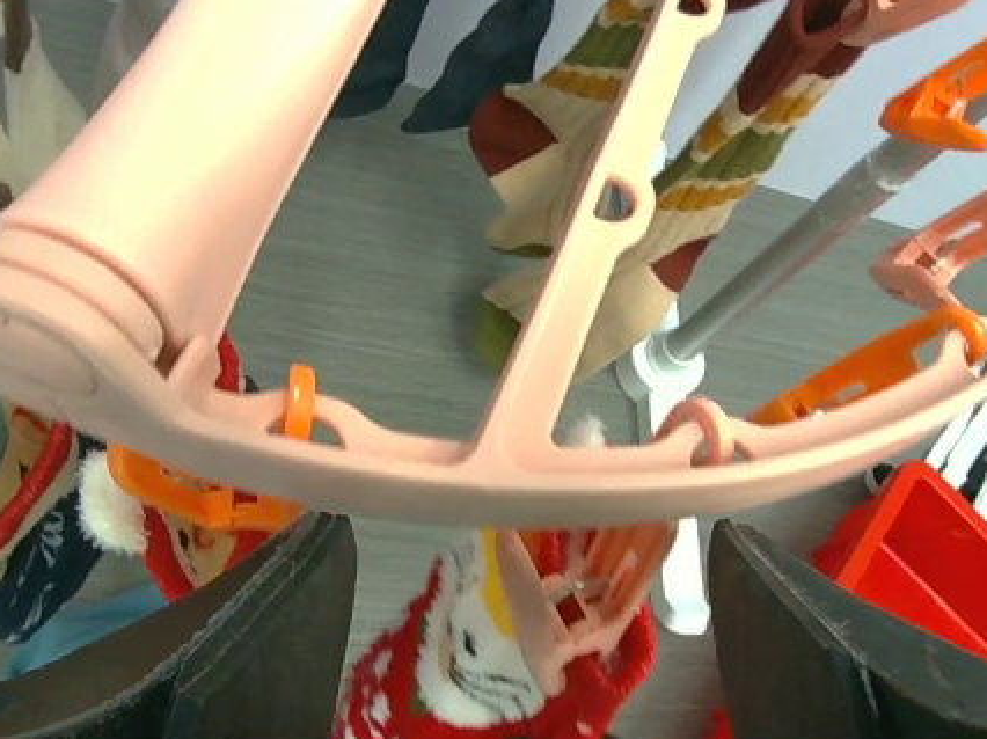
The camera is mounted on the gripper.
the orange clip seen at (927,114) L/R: right
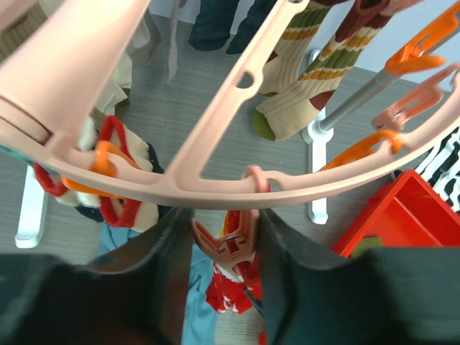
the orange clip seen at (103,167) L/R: left
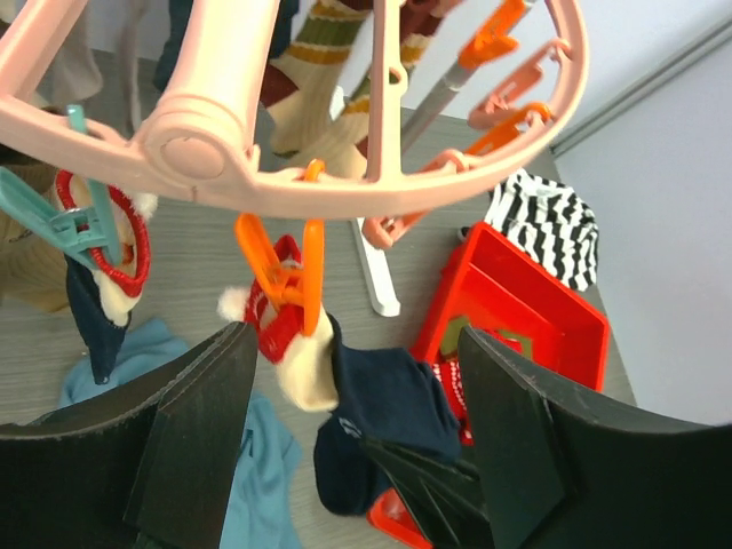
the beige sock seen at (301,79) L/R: left
